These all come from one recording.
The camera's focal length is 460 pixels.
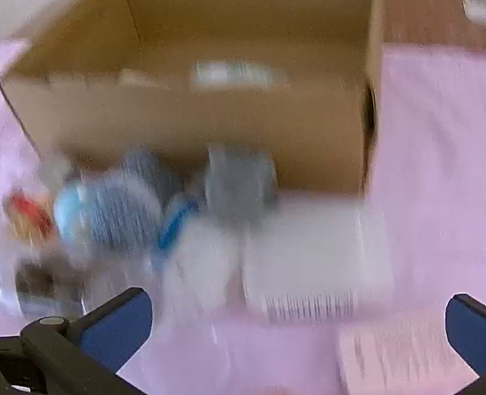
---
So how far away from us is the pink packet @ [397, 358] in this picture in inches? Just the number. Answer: 8.3
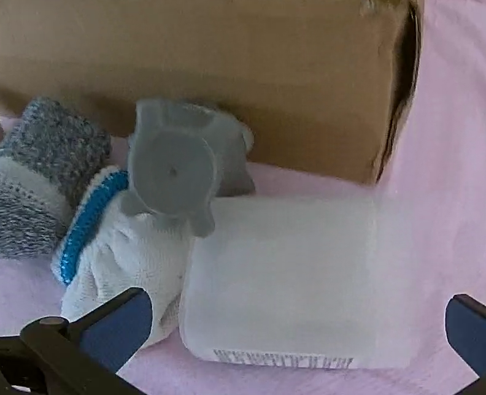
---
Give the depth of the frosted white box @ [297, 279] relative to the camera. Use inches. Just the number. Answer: 6.0
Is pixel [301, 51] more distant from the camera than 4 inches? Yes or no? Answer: yes
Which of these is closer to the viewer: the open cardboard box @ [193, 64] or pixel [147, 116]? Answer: pixel [147, 116]
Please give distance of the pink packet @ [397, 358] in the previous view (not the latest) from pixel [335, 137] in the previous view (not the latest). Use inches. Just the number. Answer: 5.3
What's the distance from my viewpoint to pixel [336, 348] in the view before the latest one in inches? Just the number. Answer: 9.7
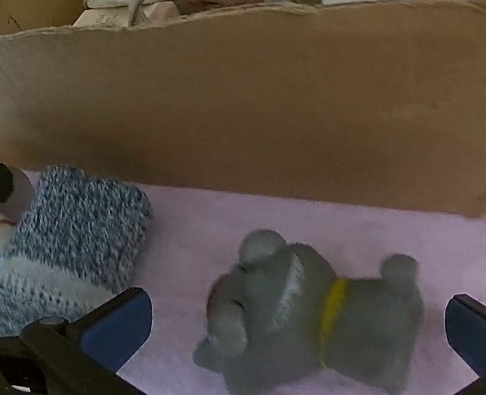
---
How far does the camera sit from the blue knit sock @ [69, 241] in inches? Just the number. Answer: 6.3
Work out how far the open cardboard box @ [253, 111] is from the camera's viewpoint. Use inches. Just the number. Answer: 5.3
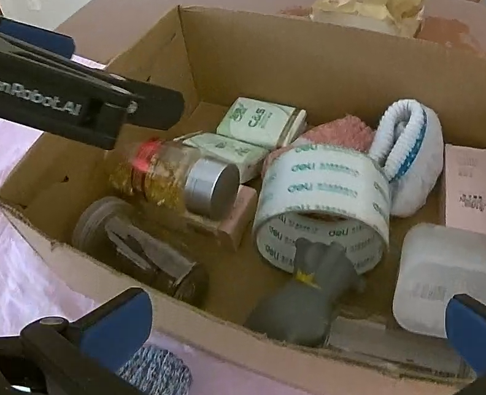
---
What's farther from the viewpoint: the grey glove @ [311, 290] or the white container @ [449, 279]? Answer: grey glove
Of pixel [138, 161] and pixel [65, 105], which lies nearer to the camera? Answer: pixel [65, 105]
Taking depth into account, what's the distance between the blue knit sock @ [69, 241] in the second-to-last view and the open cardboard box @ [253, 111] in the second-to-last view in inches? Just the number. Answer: 3.3
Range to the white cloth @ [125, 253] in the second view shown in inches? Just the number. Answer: 6.8
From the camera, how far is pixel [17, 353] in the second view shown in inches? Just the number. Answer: 3.3
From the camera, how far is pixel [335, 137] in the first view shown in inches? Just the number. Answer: 10.7
